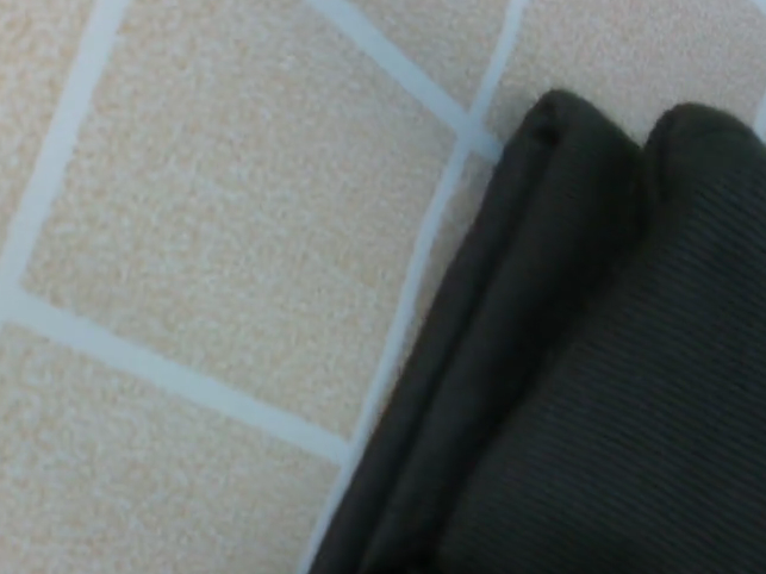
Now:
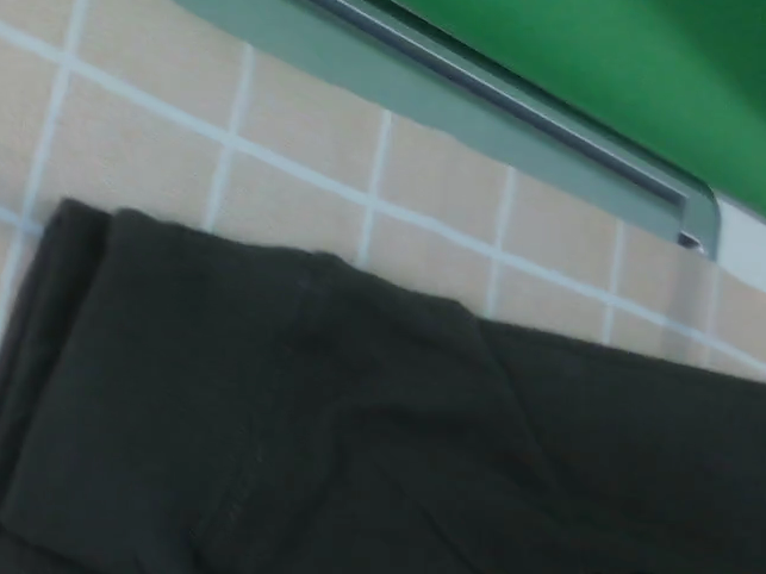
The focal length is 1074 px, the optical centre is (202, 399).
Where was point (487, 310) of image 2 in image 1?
out of view
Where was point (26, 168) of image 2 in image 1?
[497, 21]
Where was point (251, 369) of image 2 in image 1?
out of view
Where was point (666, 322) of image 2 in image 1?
out of view
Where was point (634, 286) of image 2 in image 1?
out of view
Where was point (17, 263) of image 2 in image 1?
[446, 212]
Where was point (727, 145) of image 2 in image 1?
out of view
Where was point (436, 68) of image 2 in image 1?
out of view
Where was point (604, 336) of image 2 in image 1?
out of view
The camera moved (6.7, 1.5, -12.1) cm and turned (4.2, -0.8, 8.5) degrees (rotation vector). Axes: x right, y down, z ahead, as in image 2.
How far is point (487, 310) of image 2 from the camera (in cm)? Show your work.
In image 1: out of view, so can't triangulate
Depth by eye ≈ 30.7 cm
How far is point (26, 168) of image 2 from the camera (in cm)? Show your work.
In image 1: (497, 21)
Lens distortion: small
Corrected for the turn = (497, 21) rotated by (-4.2, 0.8, -8.5) degrees = (454, 67)
Disparity in x = 454 - 26 = 428 px
Pixels from centre = 454 - 202 = 252 px
Depth = (focal length · move right - pixels from centre · move ahead) / disparity = (1074 · 6.7 - 252 · (-12.1)) / 428 = (7195.8 - (-3049.2)) / 428 = 10245 / 428 = 23.9 cm
